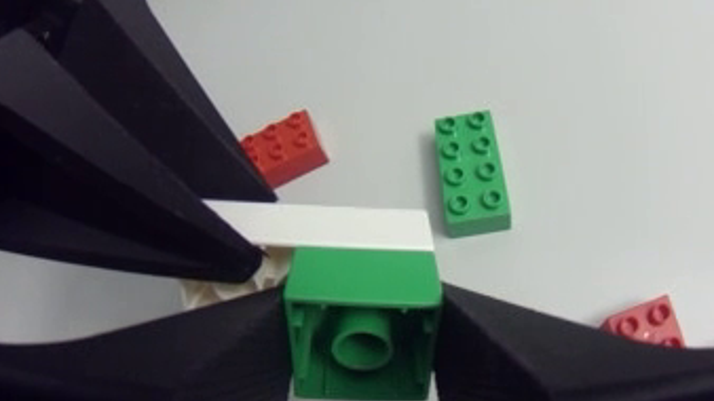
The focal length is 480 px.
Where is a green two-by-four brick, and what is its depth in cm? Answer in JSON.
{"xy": [472, 174], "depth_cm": 23.6}
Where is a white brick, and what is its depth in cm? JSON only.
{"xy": [328, 226], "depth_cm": 11.8}
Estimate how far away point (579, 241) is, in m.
0.221
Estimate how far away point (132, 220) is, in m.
0.094
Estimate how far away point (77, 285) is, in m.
0.292
